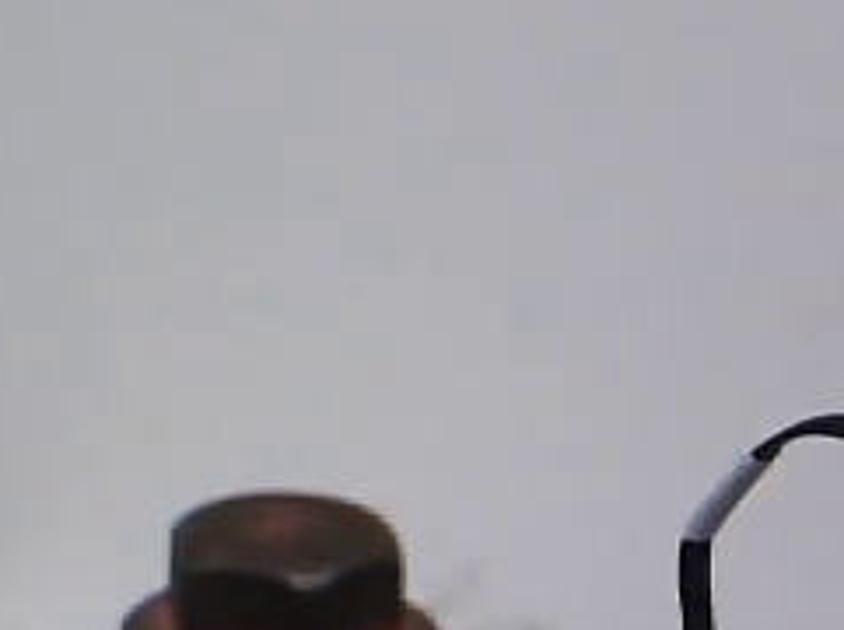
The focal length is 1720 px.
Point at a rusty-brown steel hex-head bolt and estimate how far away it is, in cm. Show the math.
Position in the image: (281, 607)
Edges: (143, 602), (426, 612)
Size in the image = √((426 - 143)² + (612 - 602)²) = 283 px
Real size ≈ 1.9 cm
Distance = focal length · real size / size in the image = 1720 · 1.9 / 283 = 11.5 cm
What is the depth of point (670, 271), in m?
0.656
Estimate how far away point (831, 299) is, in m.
0.633
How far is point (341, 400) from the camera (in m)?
0.735
